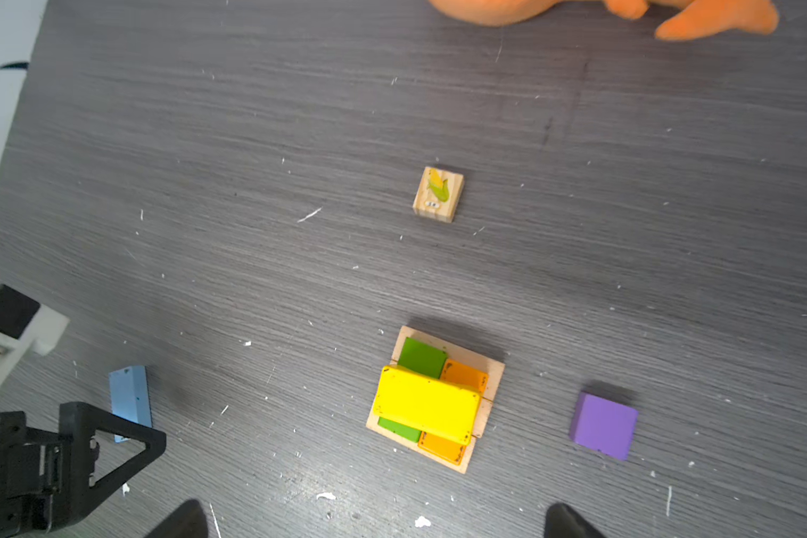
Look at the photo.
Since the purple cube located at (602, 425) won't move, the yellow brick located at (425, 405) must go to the right in the image to meet it.
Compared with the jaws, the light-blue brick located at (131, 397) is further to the left in the image.
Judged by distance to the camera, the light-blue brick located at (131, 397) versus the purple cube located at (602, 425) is farther.
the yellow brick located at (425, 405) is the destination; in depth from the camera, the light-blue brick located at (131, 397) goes closer
